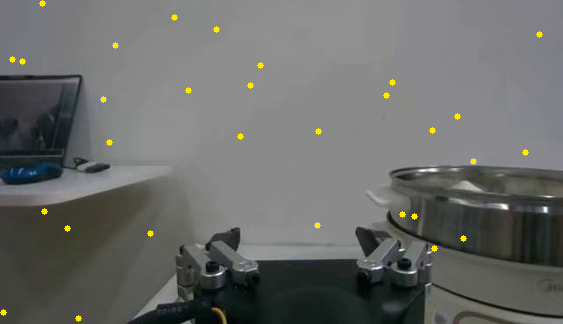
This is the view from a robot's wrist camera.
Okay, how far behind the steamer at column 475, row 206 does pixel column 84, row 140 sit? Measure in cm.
43.4 centimetres
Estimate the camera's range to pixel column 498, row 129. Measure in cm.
68.1 centimetres
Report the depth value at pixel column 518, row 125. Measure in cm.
67.7 centimetres
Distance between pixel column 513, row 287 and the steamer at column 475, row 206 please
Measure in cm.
9.3 centimetres
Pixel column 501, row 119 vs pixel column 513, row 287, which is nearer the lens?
pixel column 513, row 287
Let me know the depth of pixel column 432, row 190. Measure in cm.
35.7 centimetres
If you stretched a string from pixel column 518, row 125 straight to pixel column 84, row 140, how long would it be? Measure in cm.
107.4 centimetres
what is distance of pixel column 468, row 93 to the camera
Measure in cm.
67.6 centimetres
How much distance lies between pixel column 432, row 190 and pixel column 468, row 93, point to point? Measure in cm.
45.4 centimetres
